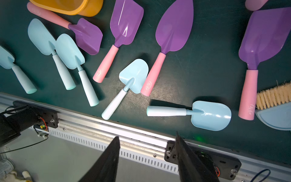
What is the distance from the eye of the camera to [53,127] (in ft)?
1.288

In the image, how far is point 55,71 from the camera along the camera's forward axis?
330mm

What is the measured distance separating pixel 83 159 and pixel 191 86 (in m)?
0.498

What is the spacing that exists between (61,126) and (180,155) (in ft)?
1.561

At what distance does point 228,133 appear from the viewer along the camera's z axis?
270 mm

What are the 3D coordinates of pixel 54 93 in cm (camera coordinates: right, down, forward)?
(-31.9, 2.4, 35.8)

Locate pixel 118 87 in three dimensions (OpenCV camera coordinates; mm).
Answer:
(-80, 2, 298)

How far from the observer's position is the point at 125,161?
0.375m

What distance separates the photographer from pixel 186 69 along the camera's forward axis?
248mm

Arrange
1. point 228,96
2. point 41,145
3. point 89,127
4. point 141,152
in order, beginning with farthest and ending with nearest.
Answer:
point 41,145
point 89,127
point 141,152
point 228,96

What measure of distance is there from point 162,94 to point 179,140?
0.630ft

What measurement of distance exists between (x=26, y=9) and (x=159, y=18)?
380 millimetres

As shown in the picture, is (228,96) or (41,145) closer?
(228,96)

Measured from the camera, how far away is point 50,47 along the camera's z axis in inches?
11.84

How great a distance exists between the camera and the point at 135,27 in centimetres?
23.1

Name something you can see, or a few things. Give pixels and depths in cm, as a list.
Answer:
- pale blue round-bladed shovel (210, 116): 24.8 cm

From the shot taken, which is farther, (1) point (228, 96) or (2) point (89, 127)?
(2) point (89, 127)

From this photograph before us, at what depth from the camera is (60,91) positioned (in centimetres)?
35.0
